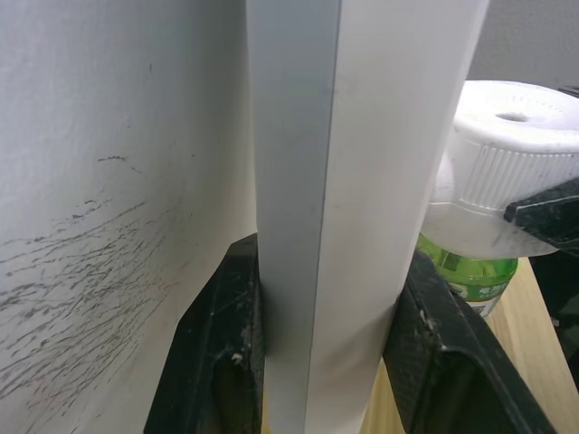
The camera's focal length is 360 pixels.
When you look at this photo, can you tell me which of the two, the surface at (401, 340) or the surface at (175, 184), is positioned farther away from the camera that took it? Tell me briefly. Farther: the surface at (175, 184)
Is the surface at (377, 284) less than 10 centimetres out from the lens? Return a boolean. true
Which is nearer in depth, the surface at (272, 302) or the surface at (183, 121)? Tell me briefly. Should be the surface at (272, 302).
